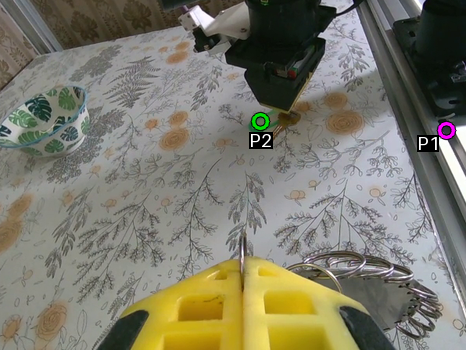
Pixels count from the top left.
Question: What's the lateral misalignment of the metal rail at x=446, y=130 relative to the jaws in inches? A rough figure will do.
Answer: Right by 8 inches.

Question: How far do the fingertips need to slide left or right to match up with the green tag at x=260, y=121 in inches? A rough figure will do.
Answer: Right by 1 inch.

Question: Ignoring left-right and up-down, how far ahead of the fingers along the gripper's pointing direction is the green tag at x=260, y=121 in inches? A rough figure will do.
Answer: Around 11 inches.

